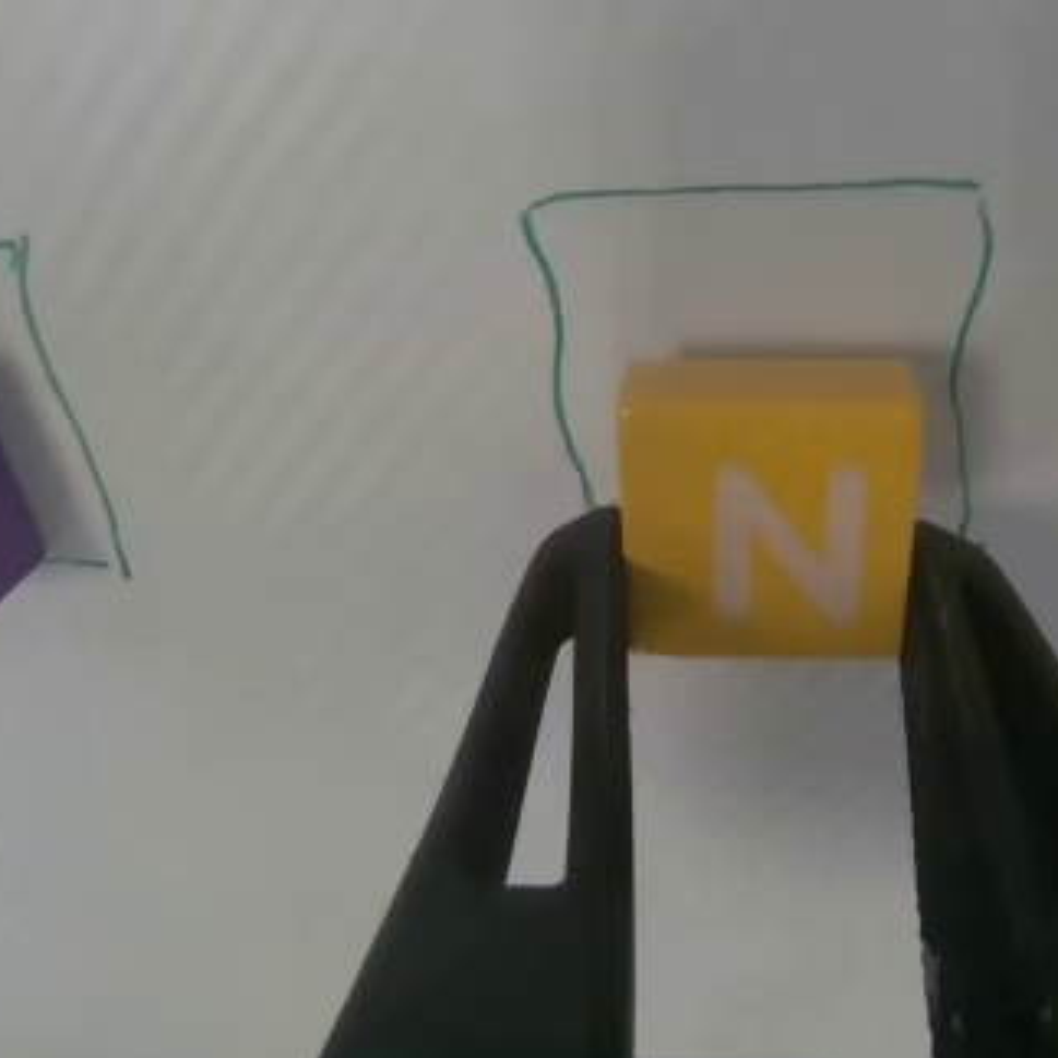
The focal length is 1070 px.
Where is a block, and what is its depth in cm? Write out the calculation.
Pixel: (768, 443)
Opposite edges: (623, 509), (915, 509)
Apparent size = 915 - 623 = 292 px
Real size ~ 3.1 cm
Distance = focal length * real size / apparent size = 1070 * 3.1 / 292 = 11.4 cm
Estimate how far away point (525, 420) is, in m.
0.128
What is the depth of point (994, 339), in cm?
12.1
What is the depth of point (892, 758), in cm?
15.3
